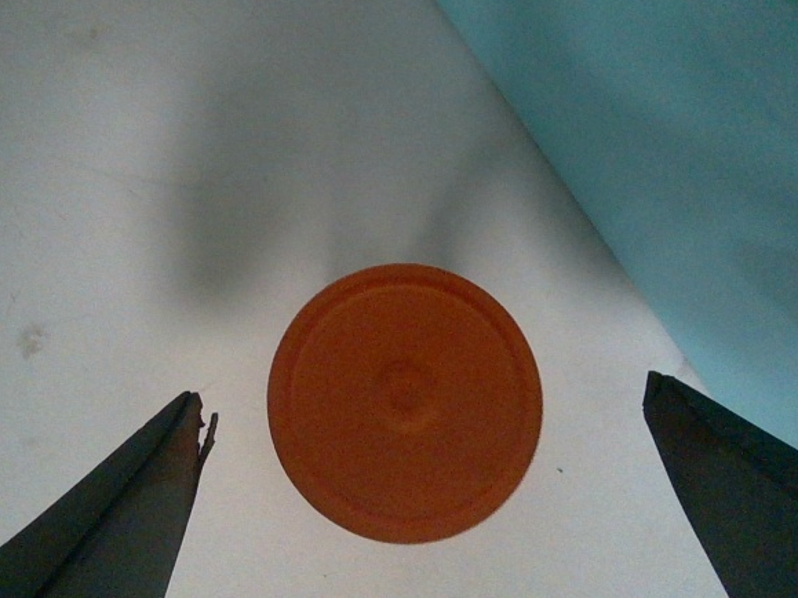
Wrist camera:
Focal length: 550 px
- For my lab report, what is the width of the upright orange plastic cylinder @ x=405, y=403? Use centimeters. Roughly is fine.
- Around 5 cm
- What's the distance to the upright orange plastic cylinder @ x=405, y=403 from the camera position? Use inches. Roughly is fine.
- Around 4 in
